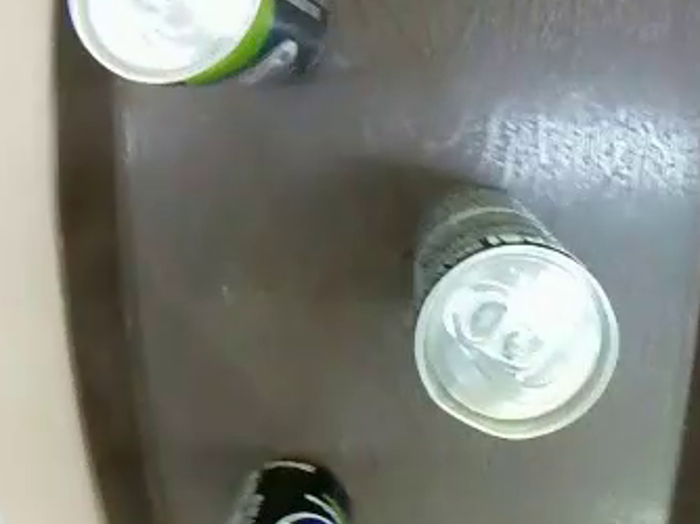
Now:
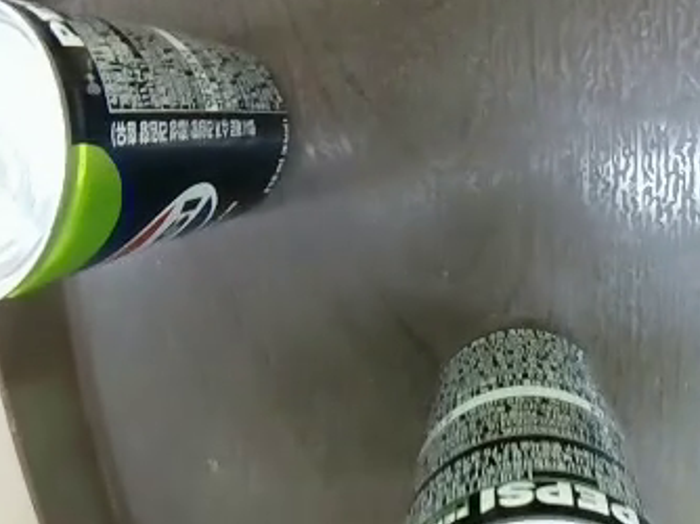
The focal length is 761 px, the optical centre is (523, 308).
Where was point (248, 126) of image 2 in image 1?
[317, 12]
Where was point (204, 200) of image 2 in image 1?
[290, 54]
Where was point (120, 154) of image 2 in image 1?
[276, 1]
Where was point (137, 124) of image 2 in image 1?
out of view
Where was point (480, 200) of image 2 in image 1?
[462, 93]
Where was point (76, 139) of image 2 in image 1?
out of view
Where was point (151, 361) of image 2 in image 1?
[183, 199]
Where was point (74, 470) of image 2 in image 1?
[98, 290]
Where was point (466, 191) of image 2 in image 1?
[452, 86]
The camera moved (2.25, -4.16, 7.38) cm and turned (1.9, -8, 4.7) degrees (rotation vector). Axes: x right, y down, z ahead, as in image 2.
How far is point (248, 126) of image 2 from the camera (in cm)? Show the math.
Same point in image 1: (317, 12)
Lens distortion: too large to triangulate
Estimated depth ≈ 17.0 cm
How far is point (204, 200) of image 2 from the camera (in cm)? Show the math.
Same point in image 1: (290, 54)
Lens distortion: too large to triangulate
Estimated depth ≈ 15.7 cm
